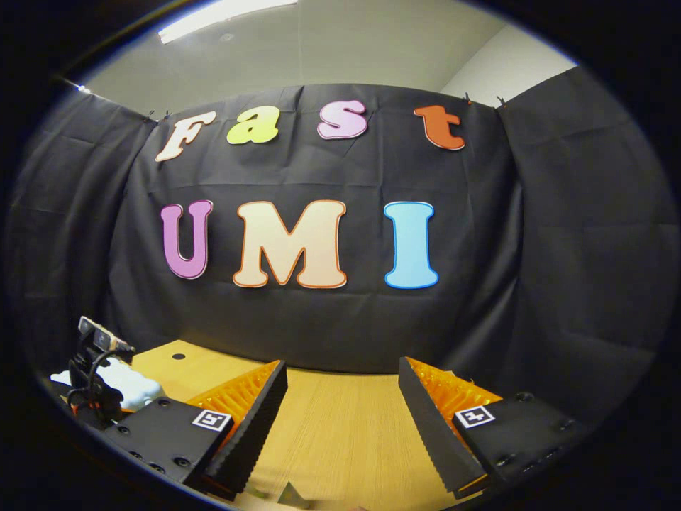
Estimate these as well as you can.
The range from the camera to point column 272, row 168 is 0.770 m.
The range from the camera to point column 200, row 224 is 0.698 m.
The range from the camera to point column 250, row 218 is 0.732 m.
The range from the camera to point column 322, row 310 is 0.717 m.
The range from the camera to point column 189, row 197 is 0.735 m.
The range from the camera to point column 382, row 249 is 0.732 m.
